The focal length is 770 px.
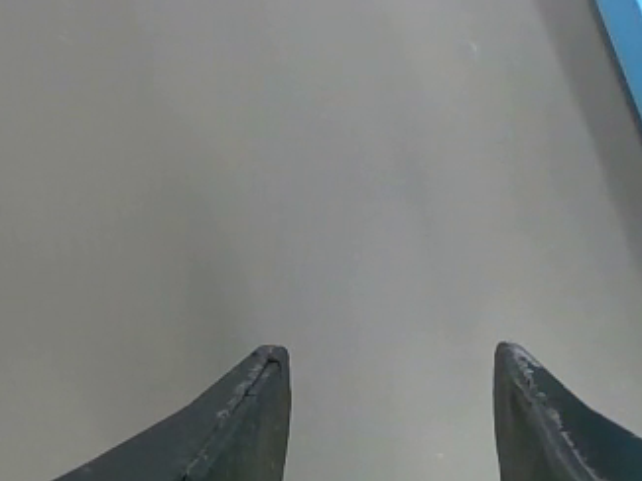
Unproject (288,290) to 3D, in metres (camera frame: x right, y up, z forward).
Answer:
(-0.012, -0.019, 0.288)

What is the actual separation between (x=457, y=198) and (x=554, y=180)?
0.121ft

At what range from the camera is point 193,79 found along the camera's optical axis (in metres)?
0.295

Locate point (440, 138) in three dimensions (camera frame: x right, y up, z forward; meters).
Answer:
(0.045, 0.038, 0.286)

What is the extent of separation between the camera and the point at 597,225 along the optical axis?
0.920ft

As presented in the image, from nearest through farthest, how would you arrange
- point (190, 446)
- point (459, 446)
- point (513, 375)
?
point (190, 446) → point (513, 375) → point (459, 446)

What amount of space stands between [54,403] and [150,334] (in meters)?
0.044

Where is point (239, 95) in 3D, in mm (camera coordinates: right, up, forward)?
(-30, 54, 293)

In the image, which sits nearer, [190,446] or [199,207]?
[190,446]

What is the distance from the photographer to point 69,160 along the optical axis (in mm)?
297

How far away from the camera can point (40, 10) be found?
0.300m

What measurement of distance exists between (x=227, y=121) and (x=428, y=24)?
83mm

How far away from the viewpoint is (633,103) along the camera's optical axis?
0.281 m

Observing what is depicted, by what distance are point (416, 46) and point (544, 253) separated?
0.091 m

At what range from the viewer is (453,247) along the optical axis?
28.4 centimetres

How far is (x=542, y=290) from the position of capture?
28.1cm

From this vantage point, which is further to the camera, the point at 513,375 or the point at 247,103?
the point at 247,103

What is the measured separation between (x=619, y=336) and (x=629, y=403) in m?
0.025

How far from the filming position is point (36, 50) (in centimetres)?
30.0

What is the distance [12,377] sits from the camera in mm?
295

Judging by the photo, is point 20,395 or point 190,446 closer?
point 190,446

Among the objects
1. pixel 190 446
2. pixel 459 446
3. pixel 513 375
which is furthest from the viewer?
pixel 459 446
